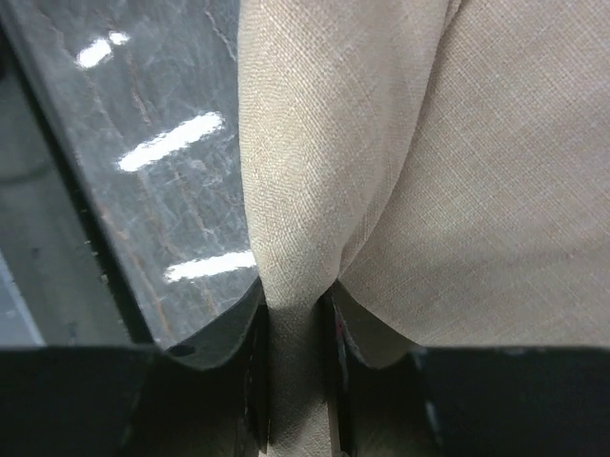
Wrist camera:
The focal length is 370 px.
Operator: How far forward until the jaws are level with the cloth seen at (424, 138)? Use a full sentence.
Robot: The fingertips would come level with the cloth after a forward move of 0.015 metres.
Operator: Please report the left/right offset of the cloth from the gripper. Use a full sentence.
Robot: The sideways correction needed to align the end effector with the cloth is 0.040 metres to the right.
